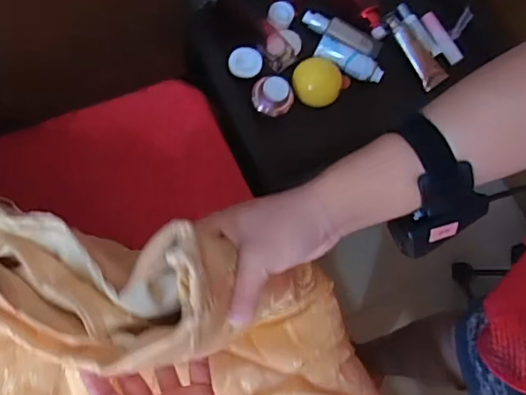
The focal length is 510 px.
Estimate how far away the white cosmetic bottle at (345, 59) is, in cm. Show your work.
Opposite edges: (317, 44), (382, 77)
True size ≈ 10.6 cm
Size in pixels = sqrt((382 - 317)^2 + (77 - 44)^2) = 73 px
Distance from the camera = focal length * true size / size in pixels = 510 * 10.6 / 73 = 74.1 cm
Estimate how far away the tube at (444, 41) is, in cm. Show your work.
Opposite edges: (425, 13), (458, 63)
True size ≈ 9.2 cm
Size in pixels = sqrt((458 - 425)^2 + (63 - 13)^2) = 60 px
Distance from the camera = focal length * true size / size in pixels = 510 * 9.2 / 60 = 78.2 cm
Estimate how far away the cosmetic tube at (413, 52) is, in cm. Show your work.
Opposite edges: (387, 17), (438, 85)
True size ≈ 13.0 cm
Size in pixels = sqrt((438 - 387)^2 + (85 - 17)^2) = 85 px
Distance from the camera = focal length * true size / size in pixels = 510 * 13.0 / 85 = 78.0 cm
